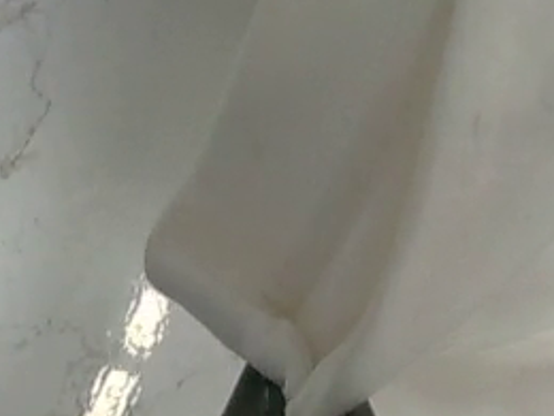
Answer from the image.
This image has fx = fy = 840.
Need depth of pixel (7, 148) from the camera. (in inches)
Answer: 8 inches
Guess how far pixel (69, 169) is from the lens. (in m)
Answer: 0.20 meters
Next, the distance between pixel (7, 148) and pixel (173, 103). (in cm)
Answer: 4 centimeters
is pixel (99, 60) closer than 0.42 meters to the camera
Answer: Yes
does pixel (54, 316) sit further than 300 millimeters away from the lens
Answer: No
